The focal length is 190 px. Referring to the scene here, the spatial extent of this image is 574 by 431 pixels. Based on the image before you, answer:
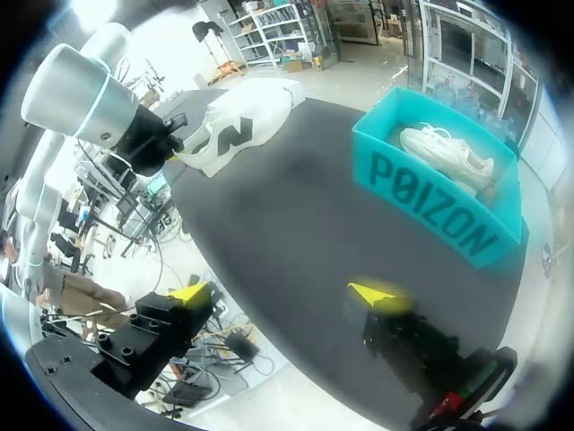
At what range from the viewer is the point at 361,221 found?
391 mm

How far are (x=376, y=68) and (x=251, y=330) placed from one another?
12.789 ft

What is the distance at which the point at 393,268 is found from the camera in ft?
1.060

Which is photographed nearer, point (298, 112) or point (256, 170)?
point (256, 170)

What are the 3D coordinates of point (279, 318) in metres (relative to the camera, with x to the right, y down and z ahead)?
(-0.003, 0.206, 0.352)

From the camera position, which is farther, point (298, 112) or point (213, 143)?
point (298, 112)

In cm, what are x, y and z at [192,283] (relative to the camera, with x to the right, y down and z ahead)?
(-69.8, 51.5, 131.7)

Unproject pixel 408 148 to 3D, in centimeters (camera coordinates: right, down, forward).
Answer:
(33.8, -18.3, 39.3)

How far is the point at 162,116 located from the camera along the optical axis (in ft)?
4.758

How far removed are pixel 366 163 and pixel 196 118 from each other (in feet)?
3.480

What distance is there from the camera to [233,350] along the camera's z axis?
0.895 metres

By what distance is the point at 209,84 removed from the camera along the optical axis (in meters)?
3.761

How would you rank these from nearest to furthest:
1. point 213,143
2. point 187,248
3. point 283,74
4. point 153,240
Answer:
point 213,143
point 187,248
point 153,240
point 283,74

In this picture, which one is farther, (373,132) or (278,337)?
(373,132)

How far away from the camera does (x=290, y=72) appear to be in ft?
9.127

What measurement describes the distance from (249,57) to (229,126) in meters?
5.428

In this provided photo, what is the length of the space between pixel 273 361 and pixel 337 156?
1.043 metres

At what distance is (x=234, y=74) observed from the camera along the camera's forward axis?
3908 millimetres

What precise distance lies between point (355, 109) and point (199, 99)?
1.267 m

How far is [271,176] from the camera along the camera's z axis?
0.534 metres

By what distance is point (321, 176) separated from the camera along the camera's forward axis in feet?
1.577

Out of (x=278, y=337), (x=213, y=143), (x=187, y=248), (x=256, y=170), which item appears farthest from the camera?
(x=187, y=248)

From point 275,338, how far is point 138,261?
2.129 metres
